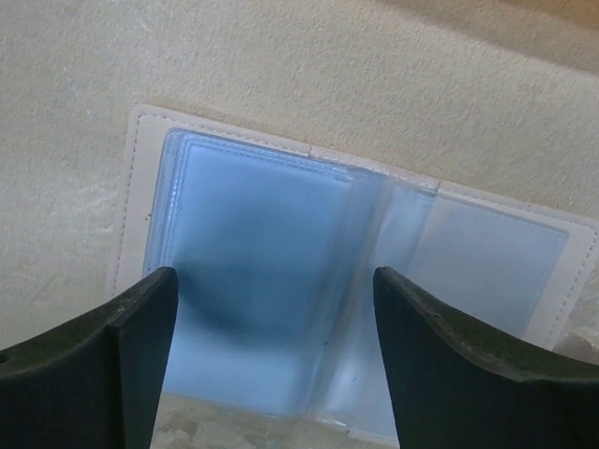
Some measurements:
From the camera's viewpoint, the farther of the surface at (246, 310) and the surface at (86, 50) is the surface at (246, 310).
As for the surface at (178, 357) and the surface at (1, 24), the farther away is the surface at (178, 357).
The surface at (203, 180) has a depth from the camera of 0.149 m.
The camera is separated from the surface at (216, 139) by 0.148 m.
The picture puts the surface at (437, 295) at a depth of 0.166 m.
